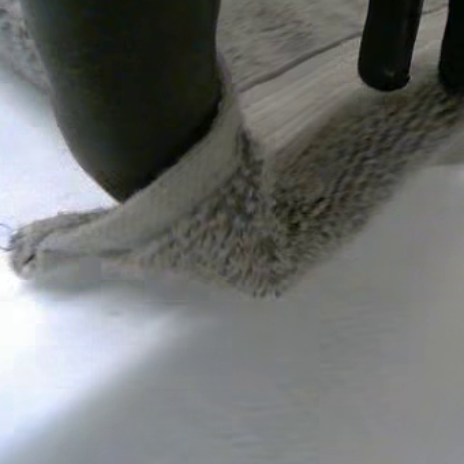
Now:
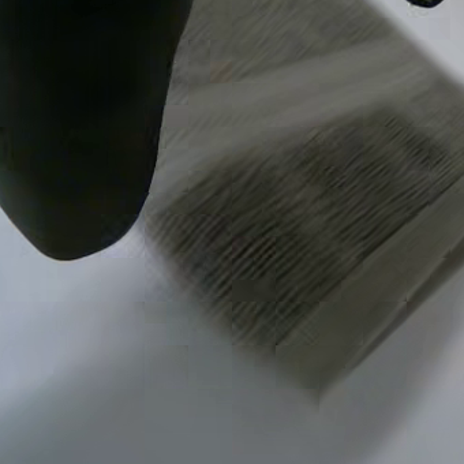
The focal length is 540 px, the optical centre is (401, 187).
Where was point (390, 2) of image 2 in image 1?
hidden
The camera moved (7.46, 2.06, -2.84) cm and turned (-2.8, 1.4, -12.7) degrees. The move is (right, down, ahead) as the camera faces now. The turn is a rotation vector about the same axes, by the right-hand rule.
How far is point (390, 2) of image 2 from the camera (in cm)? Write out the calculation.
Same point in image 1: hidden, so can't triangulate
Depth ~ 45.2 cm
